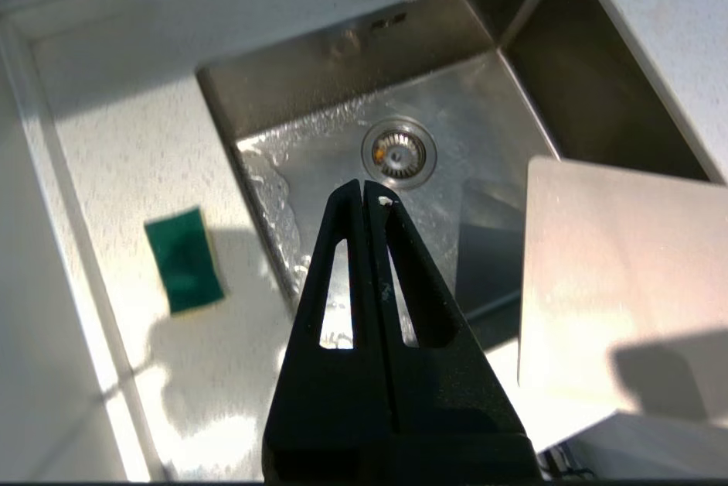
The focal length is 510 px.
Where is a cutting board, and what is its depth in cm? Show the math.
Location: (661, 278)
Endpoints: (655, 413), (690, 182)
Span in the image = sqrt((690 - 655)^2 + (413 - 182)^2) = 234 px
True span: about 24.7 cm
Distance from the camera = focal length * true span / span in the image = 510 * 24.7 / 234 = 53.8 cm
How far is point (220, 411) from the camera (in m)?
0.461
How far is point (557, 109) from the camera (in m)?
0.775
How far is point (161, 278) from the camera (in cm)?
46.8
